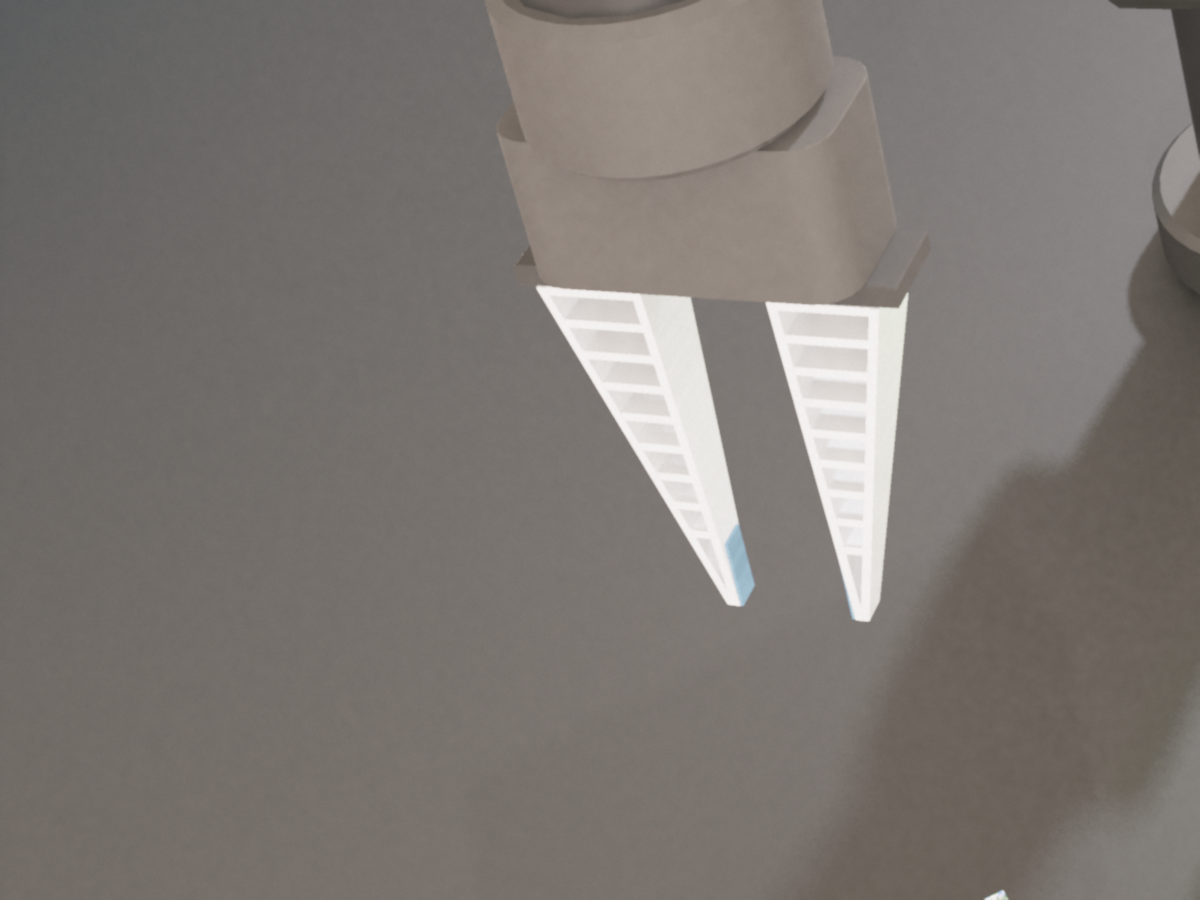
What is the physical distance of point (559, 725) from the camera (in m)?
1.079

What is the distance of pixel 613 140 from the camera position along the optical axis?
1.914ft

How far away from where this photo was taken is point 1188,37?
1047 mm

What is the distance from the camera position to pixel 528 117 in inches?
23.58

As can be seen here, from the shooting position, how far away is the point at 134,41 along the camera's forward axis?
4.919 feet

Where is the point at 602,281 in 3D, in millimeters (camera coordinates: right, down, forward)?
(1, -40, 636)

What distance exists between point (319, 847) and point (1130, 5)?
1.516ft

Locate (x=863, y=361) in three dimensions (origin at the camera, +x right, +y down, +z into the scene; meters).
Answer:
(0.063, -0.021, 0.637)

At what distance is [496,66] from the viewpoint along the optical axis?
4.537ft

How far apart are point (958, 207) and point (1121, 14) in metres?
0.139

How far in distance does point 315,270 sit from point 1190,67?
18.05 inches

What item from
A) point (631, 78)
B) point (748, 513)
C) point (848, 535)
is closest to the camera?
point (631, 78)

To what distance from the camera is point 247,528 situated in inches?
47.65

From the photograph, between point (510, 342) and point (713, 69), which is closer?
point (713, 69)

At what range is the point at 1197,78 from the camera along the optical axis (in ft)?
3.480

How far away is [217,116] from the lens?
1.428 m

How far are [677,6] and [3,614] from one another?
735 mm

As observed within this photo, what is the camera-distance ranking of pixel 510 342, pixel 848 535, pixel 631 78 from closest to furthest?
pixel 631 78 < pixel 848 535 < pixel 510 342

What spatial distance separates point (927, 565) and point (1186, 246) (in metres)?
0.174

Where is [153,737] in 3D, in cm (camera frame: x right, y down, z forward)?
(-19.1, 12.3, 114.2)

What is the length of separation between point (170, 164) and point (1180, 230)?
1.838 feet

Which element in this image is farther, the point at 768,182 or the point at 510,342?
the point at 510,342
